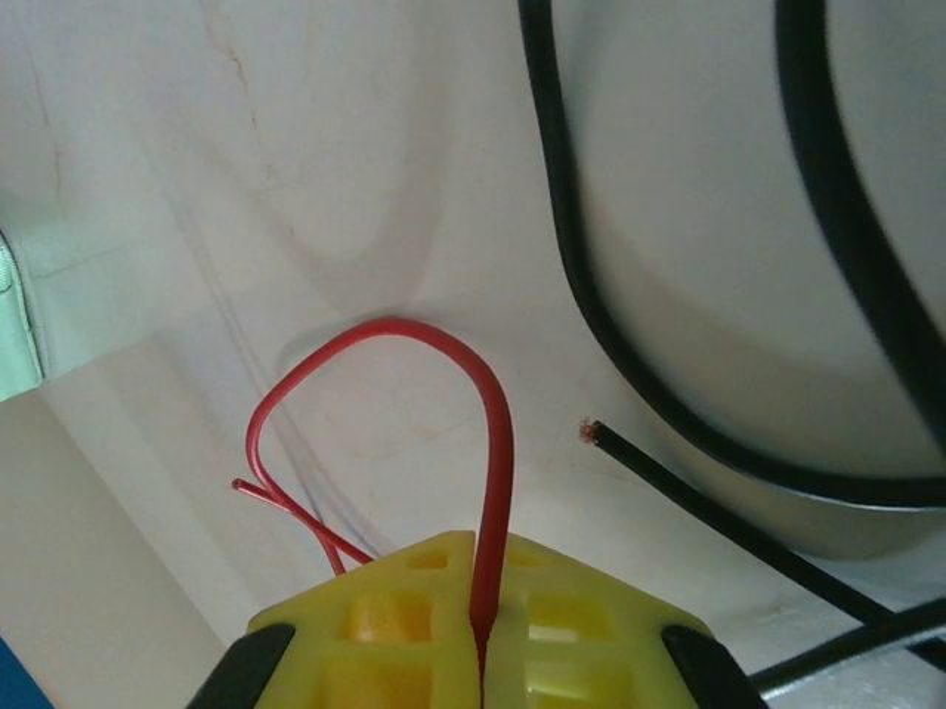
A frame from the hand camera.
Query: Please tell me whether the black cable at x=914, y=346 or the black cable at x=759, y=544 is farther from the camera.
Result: The black cable at x=759, y=544.
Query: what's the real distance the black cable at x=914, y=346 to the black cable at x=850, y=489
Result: 19 mm.
